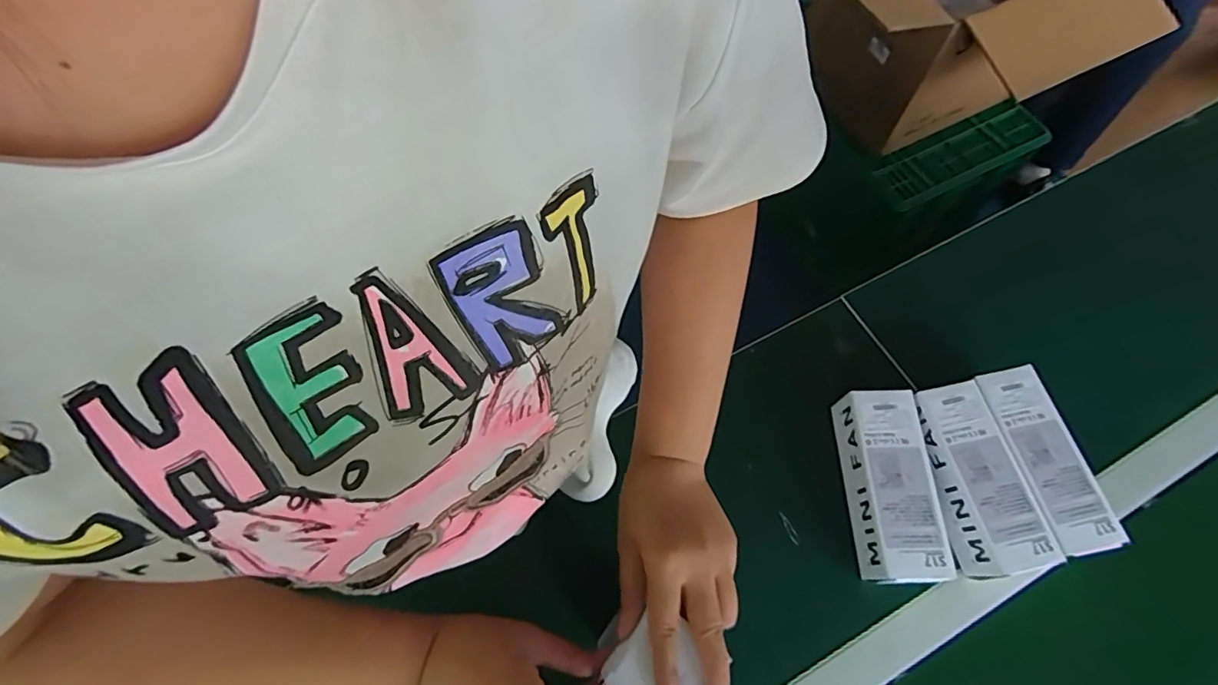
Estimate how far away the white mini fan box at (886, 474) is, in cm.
53.3
